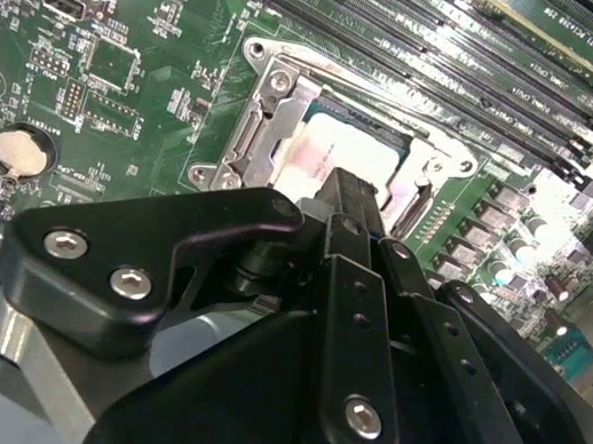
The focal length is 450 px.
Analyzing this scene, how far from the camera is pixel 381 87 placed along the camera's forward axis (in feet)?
0.55

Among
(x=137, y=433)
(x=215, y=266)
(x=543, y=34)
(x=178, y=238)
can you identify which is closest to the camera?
(x=137, y=433)

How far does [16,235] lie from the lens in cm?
6.9

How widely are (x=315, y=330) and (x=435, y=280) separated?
0.14m

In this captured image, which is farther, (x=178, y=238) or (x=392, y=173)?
(x=392, y=173)

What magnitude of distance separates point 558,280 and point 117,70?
210mm

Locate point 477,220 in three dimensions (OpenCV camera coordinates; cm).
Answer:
(7.9, -0.1, 19.3)

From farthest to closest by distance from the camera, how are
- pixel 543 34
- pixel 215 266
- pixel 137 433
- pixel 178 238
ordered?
pixel 543 34
pixel 215 266
pixel 178 238
pixel 137 433

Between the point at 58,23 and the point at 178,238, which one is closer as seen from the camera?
the point at 178,238

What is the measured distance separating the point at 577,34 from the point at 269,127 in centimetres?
11.7

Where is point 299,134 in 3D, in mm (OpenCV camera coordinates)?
(1, -33, 173)

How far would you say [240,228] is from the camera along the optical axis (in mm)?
99

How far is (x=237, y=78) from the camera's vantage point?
6.74 inches

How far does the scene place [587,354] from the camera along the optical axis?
0.22m

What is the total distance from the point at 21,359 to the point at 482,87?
0.539 ft

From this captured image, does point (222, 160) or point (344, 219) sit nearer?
point (344, 219)

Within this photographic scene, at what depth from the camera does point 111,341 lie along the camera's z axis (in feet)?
0.22

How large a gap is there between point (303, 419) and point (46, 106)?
6.64 inches

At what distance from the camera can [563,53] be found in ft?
0.53

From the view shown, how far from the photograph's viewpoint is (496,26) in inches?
6.15

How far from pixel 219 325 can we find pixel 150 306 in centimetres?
15.4

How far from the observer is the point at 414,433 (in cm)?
7.3

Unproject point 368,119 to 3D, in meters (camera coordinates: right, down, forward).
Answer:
(0.028, -0.040, 0.174)
